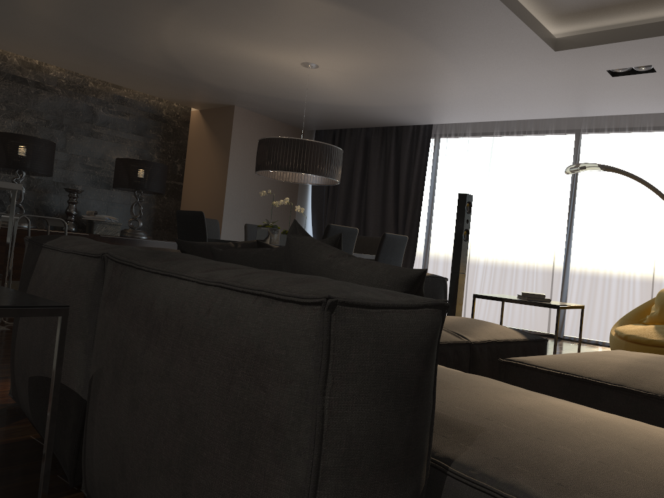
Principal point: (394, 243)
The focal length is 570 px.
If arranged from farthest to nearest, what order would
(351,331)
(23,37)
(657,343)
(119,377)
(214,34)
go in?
(23,37)
(214,34)
(657,343)
(119,377)
(351,331)

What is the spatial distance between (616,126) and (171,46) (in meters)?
4.82

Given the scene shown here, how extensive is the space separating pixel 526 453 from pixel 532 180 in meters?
6.27

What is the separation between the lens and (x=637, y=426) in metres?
1.32

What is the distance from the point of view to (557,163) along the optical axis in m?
6.84

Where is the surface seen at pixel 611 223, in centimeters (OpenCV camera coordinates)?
(247, -23, 649)

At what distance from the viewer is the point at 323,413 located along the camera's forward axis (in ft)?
2.70

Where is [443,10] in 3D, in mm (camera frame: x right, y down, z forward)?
(343, -1623, 3968)

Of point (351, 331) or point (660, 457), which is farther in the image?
point (660, 457)

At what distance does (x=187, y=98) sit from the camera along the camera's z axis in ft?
23.7

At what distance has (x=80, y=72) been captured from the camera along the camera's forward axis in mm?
6481

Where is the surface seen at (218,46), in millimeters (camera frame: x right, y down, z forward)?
(-1590, -1783, 5162)

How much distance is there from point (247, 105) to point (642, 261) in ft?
16.7

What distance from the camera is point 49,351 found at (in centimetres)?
175

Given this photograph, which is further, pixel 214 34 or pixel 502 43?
pixel 214 34

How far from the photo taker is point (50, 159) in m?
6.02

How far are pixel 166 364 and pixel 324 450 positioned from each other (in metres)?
0.46

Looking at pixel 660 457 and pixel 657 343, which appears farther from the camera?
pixel 657 343

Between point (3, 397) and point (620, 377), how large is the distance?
8.16 feet

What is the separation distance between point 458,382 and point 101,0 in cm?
437

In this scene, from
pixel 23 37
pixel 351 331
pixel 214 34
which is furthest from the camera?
pixel 23 37

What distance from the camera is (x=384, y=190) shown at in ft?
26.1

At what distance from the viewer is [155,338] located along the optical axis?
3.92 feet
